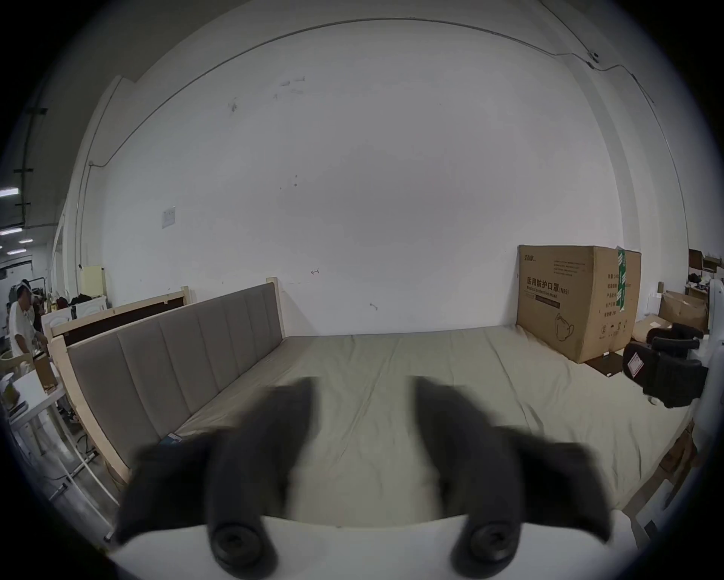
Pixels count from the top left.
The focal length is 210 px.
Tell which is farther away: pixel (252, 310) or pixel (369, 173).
pixel (369, 173)

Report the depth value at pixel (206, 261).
129.7cm

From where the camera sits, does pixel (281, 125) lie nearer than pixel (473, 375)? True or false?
false

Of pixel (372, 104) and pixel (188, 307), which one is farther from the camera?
pixel (372, 104)

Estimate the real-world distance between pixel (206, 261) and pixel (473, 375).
175.0cm

